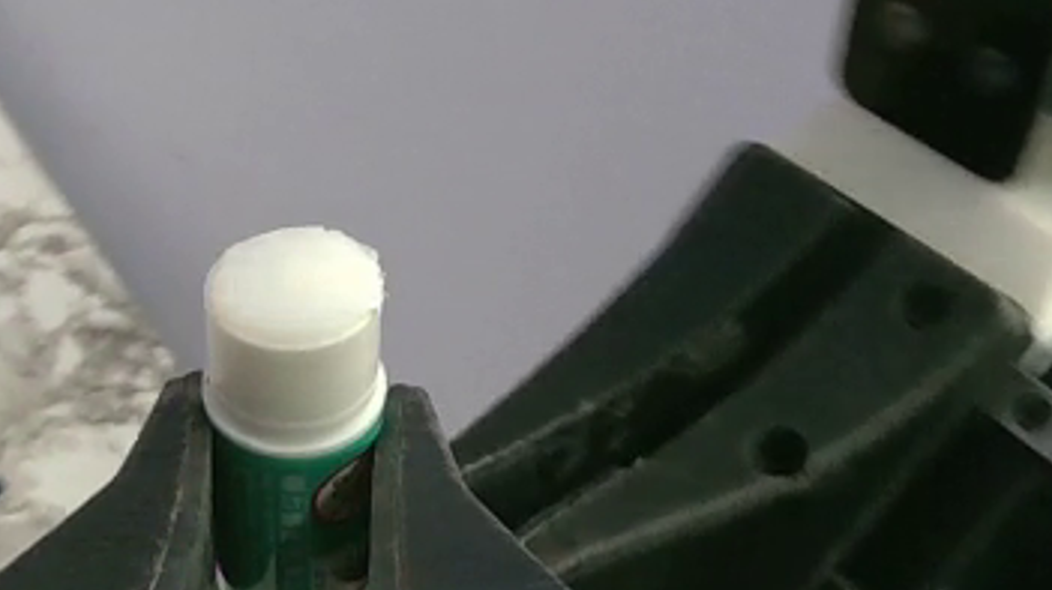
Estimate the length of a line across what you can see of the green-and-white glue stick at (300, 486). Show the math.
True span ≈ 1.4 cm
Edge pixels: (214, 486), (370, 486)
Span in pixels = 370 - 214 = 156 px
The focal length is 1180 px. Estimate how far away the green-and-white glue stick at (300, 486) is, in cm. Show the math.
Distance = focal length * true span / span in pixels = 1180 * 1.4 / 156 = 10.6 cm
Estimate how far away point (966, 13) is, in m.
0.193
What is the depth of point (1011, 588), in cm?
19.5
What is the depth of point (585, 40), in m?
0.704
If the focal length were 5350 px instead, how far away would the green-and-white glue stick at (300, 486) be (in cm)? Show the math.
Distance = focal length * true span / span in pixels = 5350 * 1.4 / 156 = 48.0 cm
